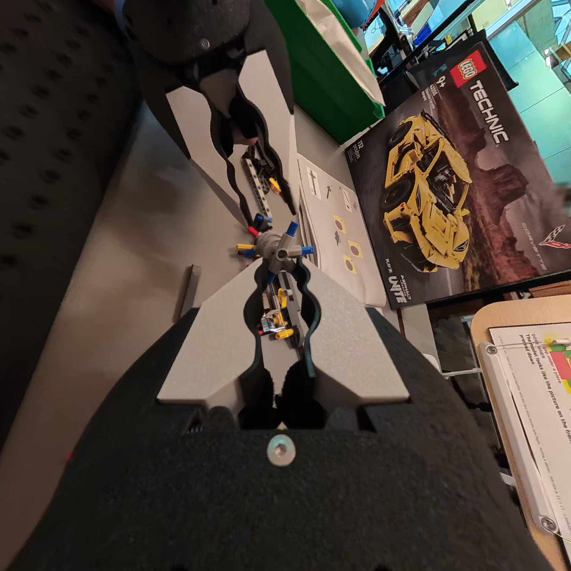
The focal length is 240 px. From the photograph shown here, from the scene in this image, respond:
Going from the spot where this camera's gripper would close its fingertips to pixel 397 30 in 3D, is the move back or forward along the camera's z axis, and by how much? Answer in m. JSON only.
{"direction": "forward", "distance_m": 1.050}

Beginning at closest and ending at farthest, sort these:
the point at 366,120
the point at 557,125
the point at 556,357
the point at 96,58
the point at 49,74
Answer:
the point at 49,74 < the point at 96,58 < the point at 556,357 < the point at 366,120 < the point at 557,125

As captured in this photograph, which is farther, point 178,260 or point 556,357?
point 556,357

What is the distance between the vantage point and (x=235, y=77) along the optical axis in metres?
0.172

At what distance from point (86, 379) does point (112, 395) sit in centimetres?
12.7

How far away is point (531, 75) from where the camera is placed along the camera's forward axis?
3.482 m

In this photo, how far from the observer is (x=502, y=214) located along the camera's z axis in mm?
362

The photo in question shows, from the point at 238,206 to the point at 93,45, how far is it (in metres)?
0.200

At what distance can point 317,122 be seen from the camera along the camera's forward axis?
20.04 inches

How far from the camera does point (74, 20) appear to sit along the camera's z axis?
20.1 centimetres

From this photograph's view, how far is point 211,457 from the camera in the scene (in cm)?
4.9

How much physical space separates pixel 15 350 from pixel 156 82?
17.9cm

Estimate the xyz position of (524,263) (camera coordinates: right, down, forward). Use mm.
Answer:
(343, -31, 345)

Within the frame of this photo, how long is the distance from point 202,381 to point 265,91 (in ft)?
0.592

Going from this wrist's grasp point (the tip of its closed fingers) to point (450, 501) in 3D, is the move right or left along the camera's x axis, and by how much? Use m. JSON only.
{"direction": "right", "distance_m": 0.030}

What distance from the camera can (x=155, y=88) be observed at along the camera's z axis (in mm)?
155

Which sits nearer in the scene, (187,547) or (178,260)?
(187,547)

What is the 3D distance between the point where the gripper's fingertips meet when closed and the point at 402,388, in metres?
0.102

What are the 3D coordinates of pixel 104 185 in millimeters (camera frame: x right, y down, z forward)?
(-143, -79, 189)

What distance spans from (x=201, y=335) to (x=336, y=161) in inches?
21.27

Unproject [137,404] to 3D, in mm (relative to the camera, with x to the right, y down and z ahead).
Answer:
(-38, 31, 62)

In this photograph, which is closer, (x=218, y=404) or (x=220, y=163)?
(x=218, y=404)

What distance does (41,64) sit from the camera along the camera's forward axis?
0.174m

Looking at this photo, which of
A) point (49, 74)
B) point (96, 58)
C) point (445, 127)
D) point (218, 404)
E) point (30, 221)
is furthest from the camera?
point (445, 127)

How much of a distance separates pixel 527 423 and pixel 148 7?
551 millimetres

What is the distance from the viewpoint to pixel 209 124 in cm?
16.1

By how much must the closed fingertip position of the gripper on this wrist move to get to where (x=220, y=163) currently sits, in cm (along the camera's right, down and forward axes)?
(-4.4, -6.9, 1.3)
